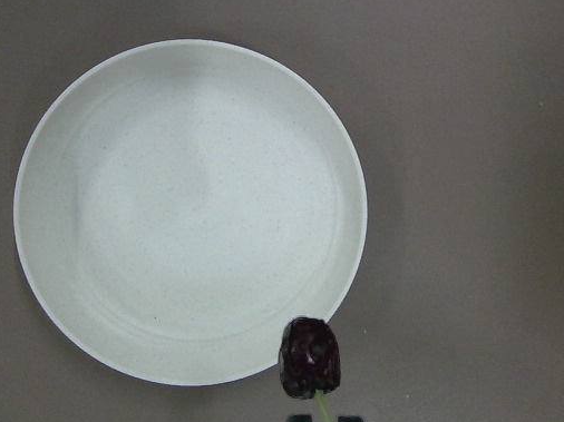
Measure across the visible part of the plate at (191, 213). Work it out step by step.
Actual size ≈ 18.7 cm
Edge pixels: (55, 322), (322, 99)
Apparent size = √((322 - 55)² + (322 - 99)²) = 348 px
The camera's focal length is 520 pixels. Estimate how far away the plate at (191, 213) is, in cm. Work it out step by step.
Depth = focal length × actual size / apparent size = 520 × 18.7 / 348 = 27.9 cm
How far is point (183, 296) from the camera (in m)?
0.305
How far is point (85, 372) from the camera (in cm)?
30.8
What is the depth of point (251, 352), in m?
0.298
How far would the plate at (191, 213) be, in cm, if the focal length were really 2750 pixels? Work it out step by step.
Depth = focal length × actual size / apparent size = 2750 × 18.7 / 348 = 147.8 cm
